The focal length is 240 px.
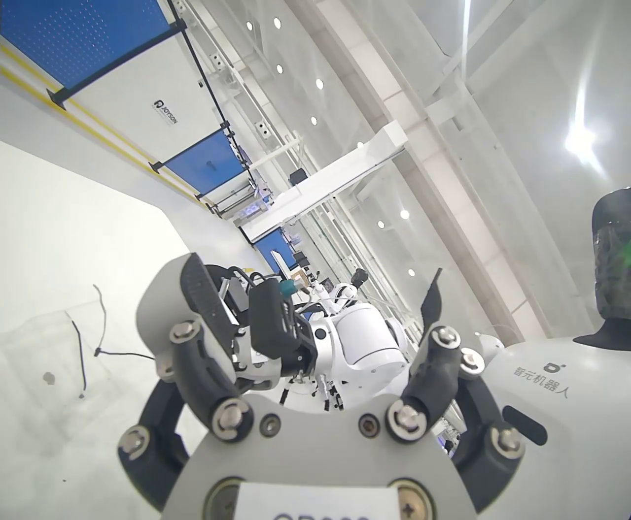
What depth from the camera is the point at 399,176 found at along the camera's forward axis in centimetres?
500.0

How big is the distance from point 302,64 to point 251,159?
218.2cm

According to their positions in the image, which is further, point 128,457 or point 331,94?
point 331,94

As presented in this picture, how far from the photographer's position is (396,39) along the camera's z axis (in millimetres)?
3604

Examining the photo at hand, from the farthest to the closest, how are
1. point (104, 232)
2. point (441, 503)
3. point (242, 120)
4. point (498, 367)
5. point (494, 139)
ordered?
1. point (242, 120)
2. point (494, 139)
3. point (104, 232)
4. point (498, 367)
5. point (441, 503)

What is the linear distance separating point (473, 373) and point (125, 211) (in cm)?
71.3

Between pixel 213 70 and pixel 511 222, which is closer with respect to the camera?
pixel 511 222

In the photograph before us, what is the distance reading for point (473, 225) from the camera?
3.950 meters

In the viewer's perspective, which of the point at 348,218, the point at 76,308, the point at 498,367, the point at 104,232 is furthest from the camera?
the point at 348,218

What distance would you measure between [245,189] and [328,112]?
2382 millimetres

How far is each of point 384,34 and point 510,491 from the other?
537.4 cm

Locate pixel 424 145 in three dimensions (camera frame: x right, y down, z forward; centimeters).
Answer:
(175.5, -194.0, 391.5)

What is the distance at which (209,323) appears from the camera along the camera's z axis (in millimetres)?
89

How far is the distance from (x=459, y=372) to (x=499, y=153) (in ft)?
14.529

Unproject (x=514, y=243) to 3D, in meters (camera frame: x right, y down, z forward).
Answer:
(3.180, -0.279, 3.751)

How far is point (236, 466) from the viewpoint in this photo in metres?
0.051

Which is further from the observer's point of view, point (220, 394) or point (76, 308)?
point (76, 308)

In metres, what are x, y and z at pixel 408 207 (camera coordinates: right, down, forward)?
(1.918, -1.159, 5.094)

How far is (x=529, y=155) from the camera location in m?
3.008

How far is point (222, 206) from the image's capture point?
4.737 meters

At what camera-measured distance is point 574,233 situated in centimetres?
295.1

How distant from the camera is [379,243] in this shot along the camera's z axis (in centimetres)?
627.0

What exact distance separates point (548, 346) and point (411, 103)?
4708 mm
